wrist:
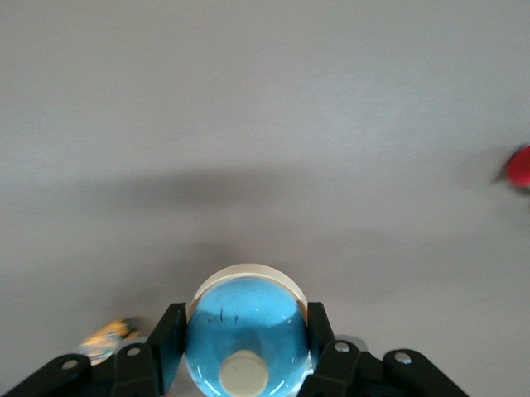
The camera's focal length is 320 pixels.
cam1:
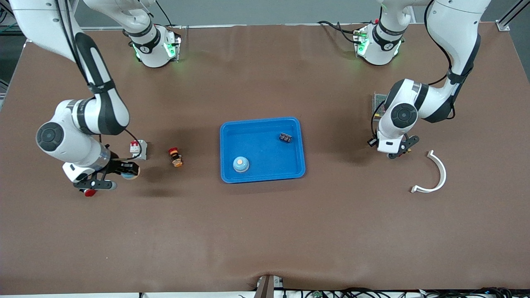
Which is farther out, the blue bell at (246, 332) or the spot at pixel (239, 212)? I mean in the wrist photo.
the spot at pixel (239, 212)

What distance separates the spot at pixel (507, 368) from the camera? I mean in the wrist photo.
10.7 in

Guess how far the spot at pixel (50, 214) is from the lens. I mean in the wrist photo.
10.4 in

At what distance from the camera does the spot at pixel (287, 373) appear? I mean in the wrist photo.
5.2 in

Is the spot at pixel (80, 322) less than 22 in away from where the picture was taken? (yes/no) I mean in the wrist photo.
yes

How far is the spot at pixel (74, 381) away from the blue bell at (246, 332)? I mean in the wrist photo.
2.4 in

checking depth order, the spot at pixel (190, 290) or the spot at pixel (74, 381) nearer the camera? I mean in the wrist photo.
the spot at pixel (74, 381)

